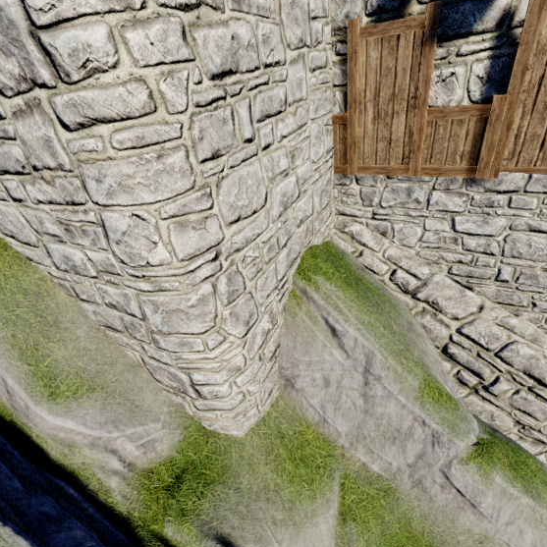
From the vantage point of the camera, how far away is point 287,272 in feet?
15.4

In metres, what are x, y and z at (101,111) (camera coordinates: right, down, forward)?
(-1.20, -1.13, 2.15)

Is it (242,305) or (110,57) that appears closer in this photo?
(110,57)

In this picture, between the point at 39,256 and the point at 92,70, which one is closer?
the point at 92,70

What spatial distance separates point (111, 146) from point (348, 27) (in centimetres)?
403

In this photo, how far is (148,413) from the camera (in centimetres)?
431

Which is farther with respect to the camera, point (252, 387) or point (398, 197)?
point (398, 197)

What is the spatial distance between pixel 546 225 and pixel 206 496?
6.17 meters

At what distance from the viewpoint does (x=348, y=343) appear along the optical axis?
15.6 feet

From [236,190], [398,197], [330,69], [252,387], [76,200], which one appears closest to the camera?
[76,200]

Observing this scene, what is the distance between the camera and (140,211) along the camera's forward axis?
2.59 meters

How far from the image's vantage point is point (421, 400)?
464 centimetres

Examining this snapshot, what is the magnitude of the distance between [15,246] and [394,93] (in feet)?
18.8

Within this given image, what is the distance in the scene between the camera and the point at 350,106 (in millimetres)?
5007

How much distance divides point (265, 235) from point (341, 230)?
287 centimetres

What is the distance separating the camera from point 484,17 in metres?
3.91

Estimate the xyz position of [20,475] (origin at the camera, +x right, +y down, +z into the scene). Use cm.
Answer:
(-279, 222, 343)

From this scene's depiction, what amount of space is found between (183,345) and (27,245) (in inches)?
92.5

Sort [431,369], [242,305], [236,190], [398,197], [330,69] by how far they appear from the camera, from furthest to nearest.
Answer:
[398,197] > [431,369] > [330,69] > [242,305] > [236,190]

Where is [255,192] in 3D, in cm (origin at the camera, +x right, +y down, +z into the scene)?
(-20, -91, 353)

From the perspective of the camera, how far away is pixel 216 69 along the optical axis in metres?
2.63

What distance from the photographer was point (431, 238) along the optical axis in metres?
5.70

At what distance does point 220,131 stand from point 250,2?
49.9 inches
